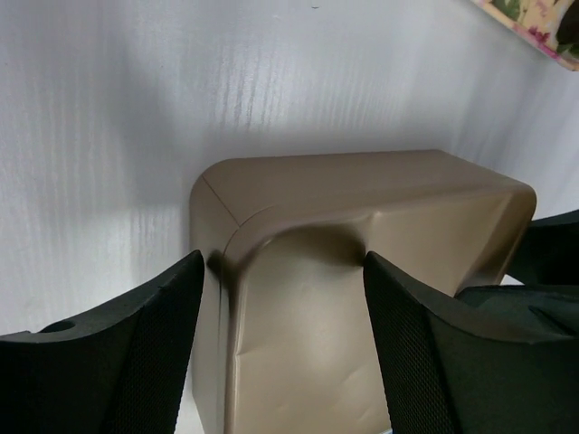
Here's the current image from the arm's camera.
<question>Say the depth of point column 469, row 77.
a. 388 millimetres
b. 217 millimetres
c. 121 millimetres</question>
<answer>b</answer>
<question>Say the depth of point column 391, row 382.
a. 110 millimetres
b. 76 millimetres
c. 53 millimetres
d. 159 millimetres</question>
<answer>a</answer>
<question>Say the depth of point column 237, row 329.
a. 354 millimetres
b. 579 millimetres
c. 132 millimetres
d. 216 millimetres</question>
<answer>c</answer>
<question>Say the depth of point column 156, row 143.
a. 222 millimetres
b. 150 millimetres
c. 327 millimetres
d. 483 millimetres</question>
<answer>b</answer>
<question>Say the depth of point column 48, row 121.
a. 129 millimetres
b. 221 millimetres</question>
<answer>a</answer>
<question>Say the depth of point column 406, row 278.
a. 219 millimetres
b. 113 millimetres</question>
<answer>b</answer>
